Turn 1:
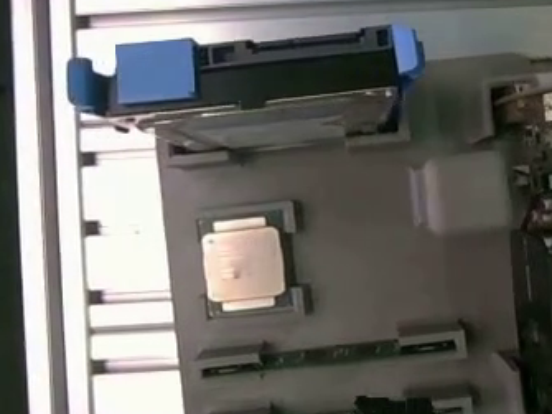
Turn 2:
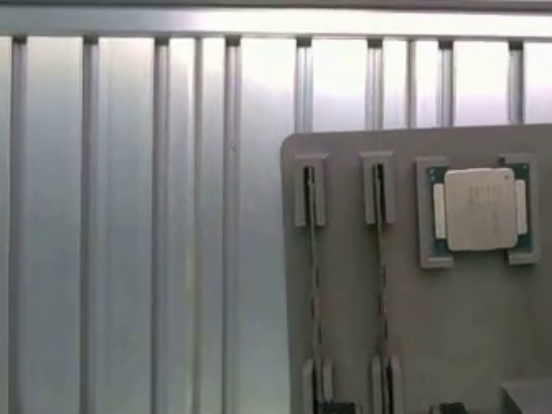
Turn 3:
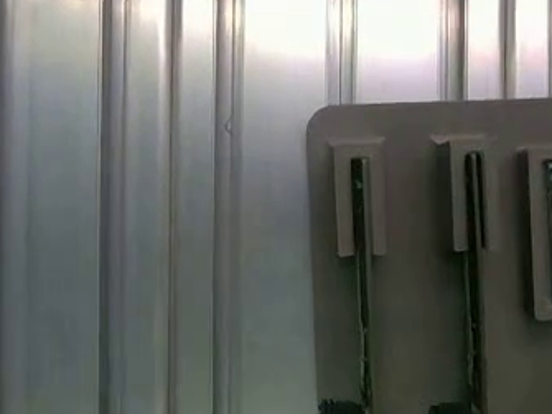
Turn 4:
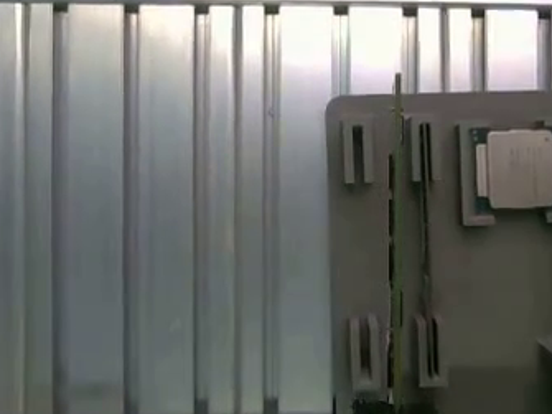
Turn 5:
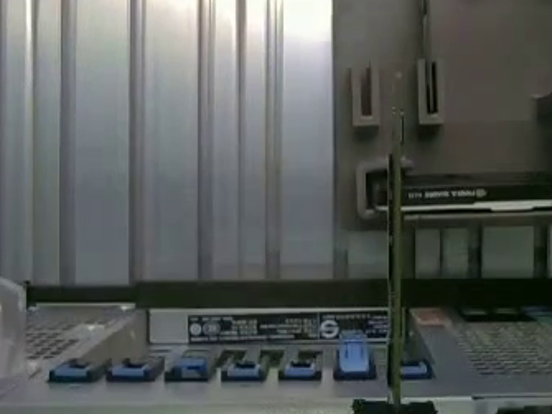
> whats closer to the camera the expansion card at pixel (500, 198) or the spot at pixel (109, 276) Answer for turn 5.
The expansion card at pixel (500, 198), it seems.
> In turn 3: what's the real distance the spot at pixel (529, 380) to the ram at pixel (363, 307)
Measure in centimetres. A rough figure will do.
approx 6 cm
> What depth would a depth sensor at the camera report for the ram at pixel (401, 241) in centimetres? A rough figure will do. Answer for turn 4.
I'd say 36 cm.
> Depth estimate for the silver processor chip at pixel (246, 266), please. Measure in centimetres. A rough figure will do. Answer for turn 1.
That's 36 cm.
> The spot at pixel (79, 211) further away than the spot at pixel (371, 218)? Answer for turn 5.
yes
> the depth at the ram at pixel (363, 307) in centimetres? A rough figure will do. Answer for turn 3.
Depth: 22 cm.
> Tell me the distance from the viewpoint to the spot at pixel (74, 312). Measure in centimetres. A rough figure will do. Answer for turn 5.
37 cm from the camera.
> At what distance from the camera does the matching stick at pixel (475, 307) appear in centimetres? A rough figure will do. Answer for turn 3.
Somewhere near 21 cm.
